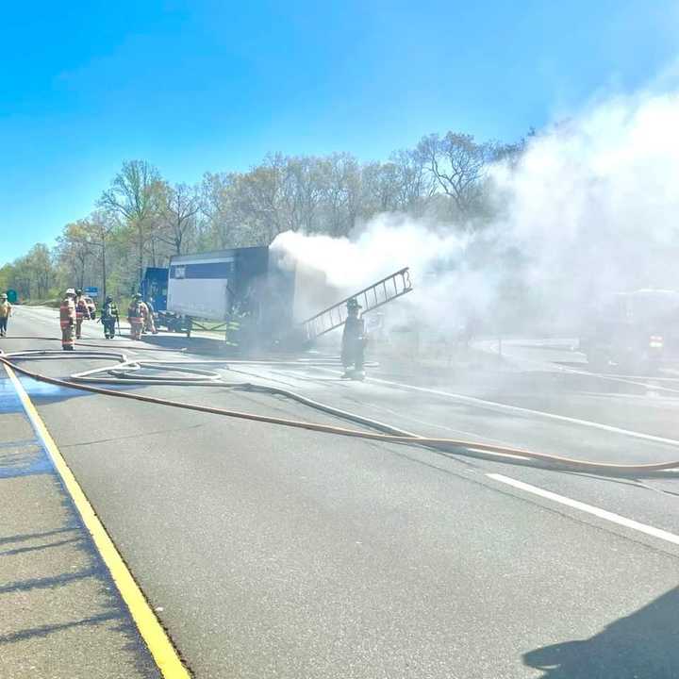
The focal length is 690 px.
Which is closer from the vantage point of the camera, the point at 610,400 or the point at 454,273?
the point at 610,400

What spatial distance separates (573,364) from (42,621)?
1937cm

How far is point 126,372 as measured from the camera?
13664mm

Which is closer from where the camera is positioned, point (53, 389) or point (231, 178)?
point (53, 389)

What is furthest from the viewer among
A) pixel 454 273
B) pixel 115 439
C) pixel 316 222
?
pixel 316 222

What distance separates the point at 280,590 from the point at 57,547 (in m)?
1.56

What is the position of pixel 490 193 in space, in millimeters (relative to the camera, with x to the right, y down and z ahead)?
(4599, -4427, 21078)

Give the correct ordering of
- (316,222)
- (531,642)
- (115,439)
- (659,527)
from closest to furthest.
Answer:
(531,642), (659,527), (115,439), (316,222)

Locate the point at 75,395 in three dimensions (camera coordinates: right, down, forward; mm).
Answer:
(-4253, 905, 11195)

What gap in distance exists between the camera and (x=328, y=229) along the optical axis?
55469 millimetres

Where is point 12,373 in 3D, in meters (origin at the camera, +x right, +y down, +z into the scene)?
(-6.68, 0.70, 14.17)

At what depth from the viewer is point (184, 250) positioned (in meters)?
72.1

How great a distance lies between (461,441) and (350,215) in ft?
159

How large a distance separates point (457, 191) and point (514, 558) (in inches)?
1277

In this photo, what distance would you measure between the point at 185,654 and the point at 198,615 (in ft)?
1.25

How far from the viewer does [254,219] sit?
59.7 metres

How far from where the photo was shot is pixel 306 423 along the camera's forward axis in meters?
8.78

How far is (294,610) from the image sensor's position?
3508 mm

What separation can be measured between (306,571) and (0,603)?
5.32ft

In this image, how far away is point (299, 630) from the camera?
3.29 metres

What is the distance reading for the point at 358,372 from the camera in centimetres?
1518

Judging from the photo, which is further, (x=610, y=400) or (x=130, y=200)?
(x=130, y=200)

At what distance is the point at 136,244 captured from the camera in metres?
70.5
